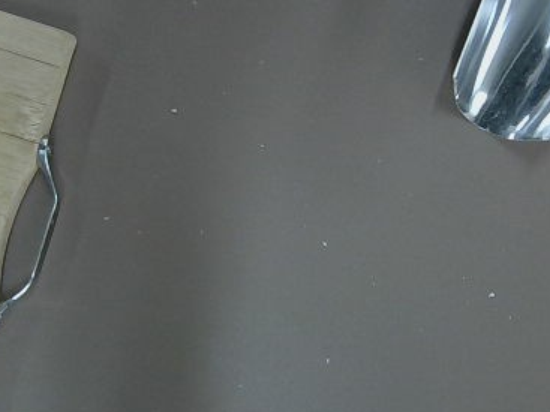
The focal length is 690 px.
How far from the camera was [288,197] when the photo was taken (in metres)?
0.408

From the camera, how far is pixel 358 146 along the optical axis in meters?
0.405

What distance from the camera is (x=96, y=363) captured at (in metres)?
0.416

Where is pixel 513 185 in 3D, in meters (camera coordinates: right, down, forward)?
(0.140, -0.012, 0.408)

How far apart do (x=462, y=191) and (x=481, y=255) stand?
40mm

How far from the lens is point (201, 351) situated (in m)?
0.416

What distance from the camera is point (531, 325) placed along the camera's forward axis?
41.6cm

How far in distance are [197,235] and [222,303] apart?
0.043 m

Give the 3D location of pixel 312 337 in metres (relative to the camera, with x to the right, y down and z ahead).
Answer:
(0.022, 0.077, 0.416)

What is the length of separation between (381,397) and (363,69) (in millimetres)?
194

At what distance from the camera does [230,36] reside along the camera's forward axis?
1.307 feet

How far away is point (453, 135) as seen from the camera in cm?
40.5

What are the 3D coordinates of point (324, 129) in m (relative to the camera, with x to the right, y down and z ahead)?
(0.029, -0.045, 0.404)

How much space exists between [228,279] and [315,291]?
52 mm

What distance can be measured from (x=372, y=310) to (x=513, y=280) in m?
0.085

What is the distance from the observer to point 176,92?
15.80 inches

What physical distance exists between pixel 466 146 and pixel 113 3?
0.223 m

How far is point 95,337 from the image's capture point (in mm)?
414
